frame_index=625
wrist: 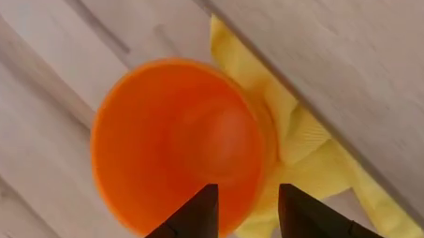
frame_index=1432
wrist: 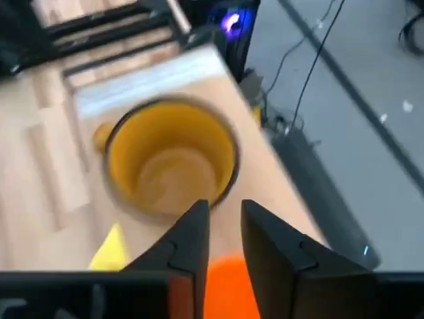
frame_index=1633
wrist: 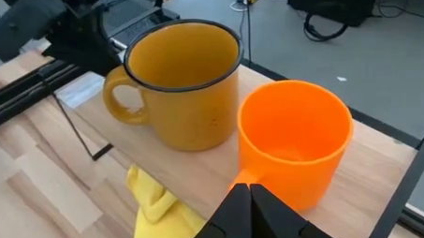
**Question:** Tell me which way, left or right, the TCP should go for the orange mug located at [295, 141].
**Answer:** right

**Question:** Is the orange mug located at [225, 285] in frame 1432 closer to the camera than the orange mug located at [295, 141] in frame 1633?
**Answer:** yes

